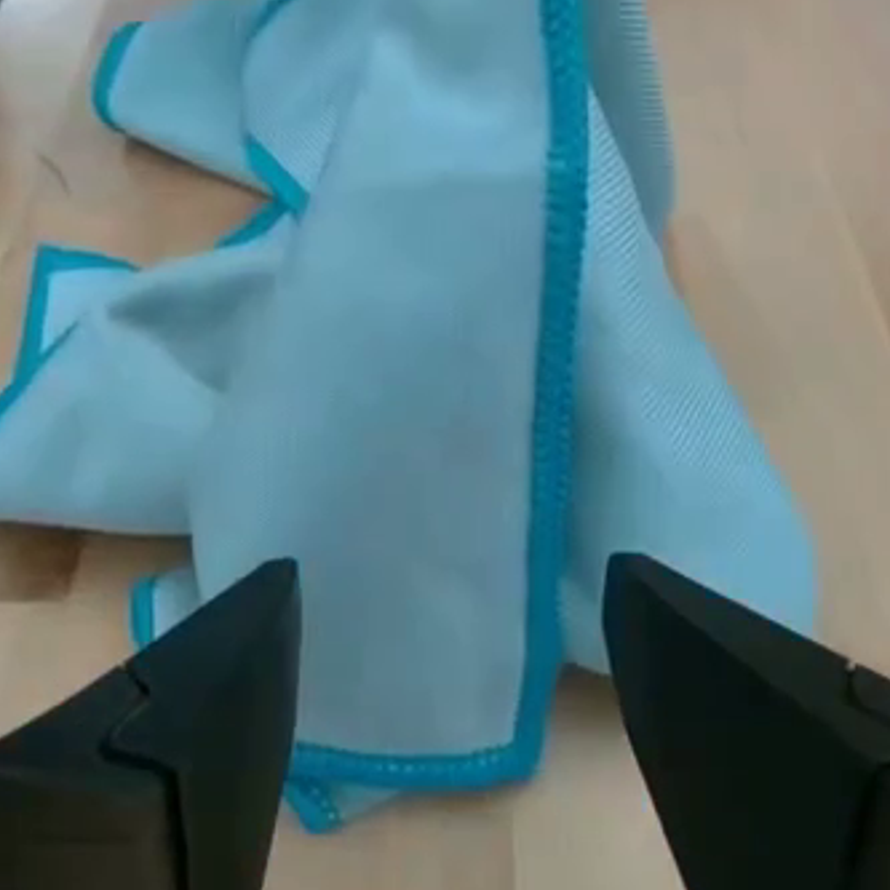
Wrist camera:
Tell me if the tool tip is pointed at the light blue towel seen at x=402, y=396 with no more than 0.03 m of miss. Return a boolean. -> true
